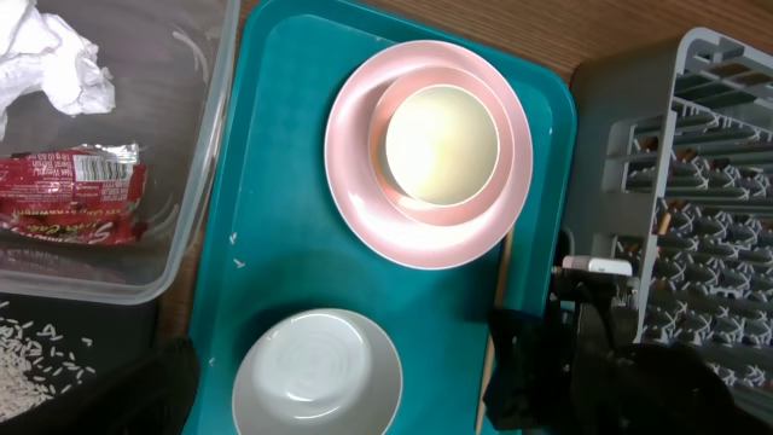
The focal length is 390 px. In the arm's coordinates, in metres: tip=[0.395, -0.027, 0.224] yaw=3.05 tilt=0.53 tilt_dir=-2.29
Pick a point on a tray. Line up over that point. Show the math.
Tray: at (309, 267)
Spot straight below the gripper: (293, 250)
Error right in the image ≈ 0.012 m
Error up in the image ≈ -0.014 m
Image right, in the arm's axes = (cos(yaw), sin(yaw)) = (cos(3.05), sin(3.05)) = (-0.996, 0.091)
Image up, in the arm's axes = (-sin(yaw), cos(yaw)) = (-0.091, -0.996)
Move = error right × image right + error up × image up = 0.012 × (-0.996, 0.091) + (-0.014) × (-0.091, -0.996) = (-0.011, 0.015) m
Goal = tip + move = (0.395, -0.027) + (-0.011, 0.015) = (0.384, -0.012) m
Distance to move = √((-0.011)² + 0.015²) = 0.019 m
Lined up to begin with (within 0.02 m)? 0.019 < 0.02, so yes
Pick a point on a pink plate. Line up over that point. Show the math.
Pink plate: at (419, 245)
Spot straight below the gripper: (293, 250)
Error right in the image ≈ 0.103 m
Error up in the image ≈ 0.002 m
Image right, in the arm's axes = (cos(yaw), sin(yaw)) = (cos(3.05), sin(3.05)) = (-0.996, 0.091)
Image up, in the arm's axes = (-sin(yaw), cos(yaw)) = (-0.091, -0.996)
Move = error right × image right + error up × image up = 0.103 × (-0.996, 0.091) + 0.002 × (-0.091, -0.996) = (-0.103, 0.007) m
Goal = tip + move = (0.395, -0.027) + (-0.103, 0.007) = (0.292, -0.020) m
Distance to move = √((-0.103)² + 0.007²) = 0.103 m
Lined up to begin with (within 0.02 m)? 0.103 ≥ 0.02, so no
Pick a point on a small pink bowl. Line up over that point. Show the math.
Small pink bowl: at (452, 216)
Spot straight below the gripper: (293, 250)
Error right in the image ≈ 0.114 m
Error up in the image ≈ 0.028 m
Image right, in the arm's axes = (cos(yaw), sin(yaw)) = (cos(3.05), sin(3.05)) = (-0.996, 0.091)
Image up, in the arm's axes = (-sin(yaw), cos(yaw)) = (-0.091, -0.996)
Move = error right × image right + error up × image up = 0.114 × (-0.996, 0.091) + 0.028 × (-0.091, -0.996) = (-0.116, -0.018) m
Goal = tip + move = (0.395, -0.027) + (-0.116, -0.018) = (0.279, -0.045) m
Distance to move = √((-0.116)² + (-0.018)²) = 0.117 m
Lined up to begin with (within 0.02 m)? 0.117 ≥ 0.02, so no
